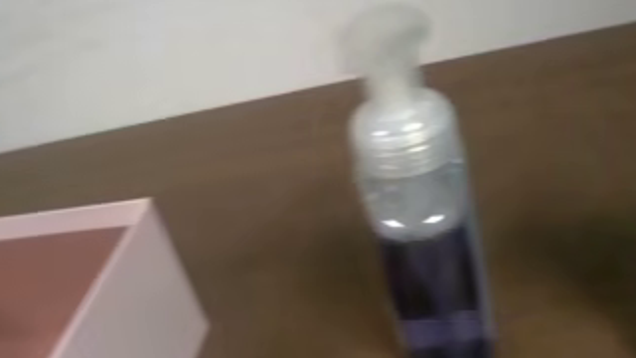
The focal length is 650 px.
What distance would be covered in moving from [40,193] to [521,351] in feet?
1.472

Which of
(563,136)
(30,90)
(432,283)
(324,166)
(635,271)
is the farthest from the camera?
(30,90)

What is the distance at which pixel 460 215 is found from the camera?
257 mm

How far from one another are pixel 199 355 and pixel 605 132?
0.301 metres

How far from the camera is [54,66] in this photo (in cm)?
64.5

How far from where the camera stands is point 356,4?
586mm

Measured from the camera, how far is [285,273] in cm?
39.6

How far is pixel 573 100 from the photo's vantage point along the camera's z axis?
1.594 feet

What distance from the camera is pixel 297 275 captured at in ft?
1.292

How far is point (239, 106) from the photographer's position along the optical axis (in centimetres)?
63.7

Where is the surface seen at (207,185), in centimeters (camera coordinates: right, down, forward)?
(-8.9, 0.5, 51.4)

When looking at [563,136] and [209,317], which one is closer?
[209,317]

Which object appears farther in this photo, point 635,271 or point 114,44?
point 114,44

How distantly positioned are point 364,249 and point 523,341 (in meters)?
0.116

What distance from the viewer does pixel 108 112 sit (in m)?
0.670

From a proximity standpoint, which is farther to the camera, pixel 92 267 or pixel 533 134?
pixel 533 134

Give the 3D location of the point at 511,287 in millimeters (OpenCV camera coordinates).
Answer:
(100, 56, 342)

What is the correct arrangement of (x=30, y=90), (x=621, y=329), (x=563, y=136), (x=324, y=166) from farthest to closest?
(x=30, y=90) → (x=324, y=166) → (x=563, y=136) → (x=621, y=329)

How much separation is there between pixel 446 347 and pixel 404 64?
124 millimetres

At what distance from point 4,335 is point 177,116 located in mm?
305

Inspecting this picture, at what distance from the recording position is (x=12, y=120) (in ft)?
2.247

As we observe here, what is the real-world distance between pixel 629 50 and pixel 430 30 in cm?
16.6

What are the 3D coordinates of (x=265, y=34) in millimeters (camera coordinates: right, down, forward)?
(-51, -137, 608)
